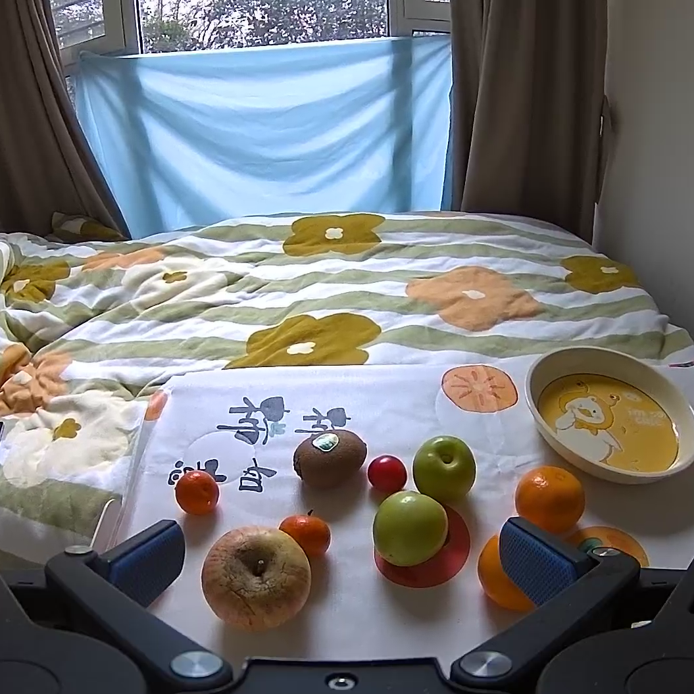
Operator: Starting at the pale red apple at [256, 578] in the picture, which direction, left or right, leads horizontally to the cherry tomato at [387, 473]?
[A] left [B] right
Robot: [B]
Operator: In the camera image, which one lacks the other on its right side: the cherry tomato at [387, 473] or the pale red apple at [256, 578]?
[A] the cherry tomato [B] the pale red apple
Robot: [A]
